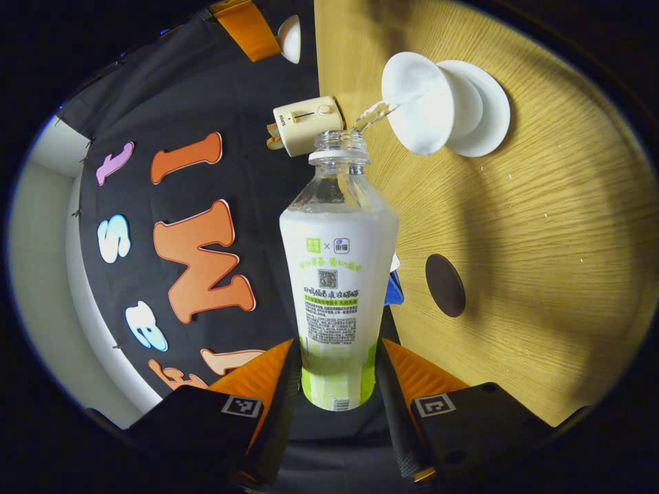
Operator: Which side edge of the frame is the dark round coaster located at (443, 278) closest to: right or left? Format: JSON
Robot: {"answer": "right"}
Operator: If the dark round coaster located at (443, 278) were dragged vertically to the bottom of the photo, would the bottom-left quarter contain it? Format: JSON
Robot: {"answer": "no"}
